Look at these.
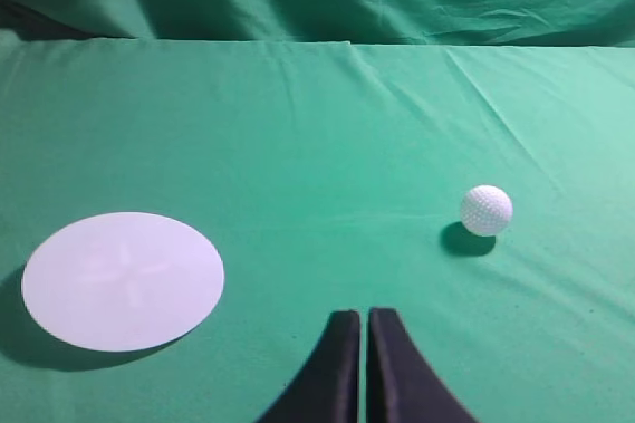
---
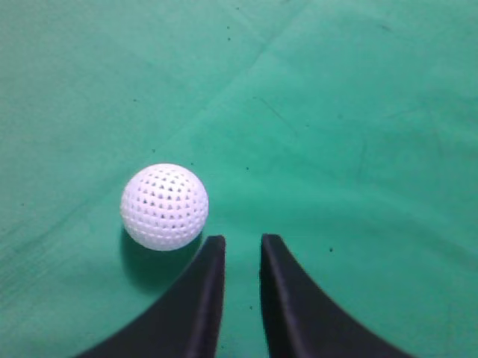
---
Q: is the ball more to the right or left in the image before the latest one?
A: right
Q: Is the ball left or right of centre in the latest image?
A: left
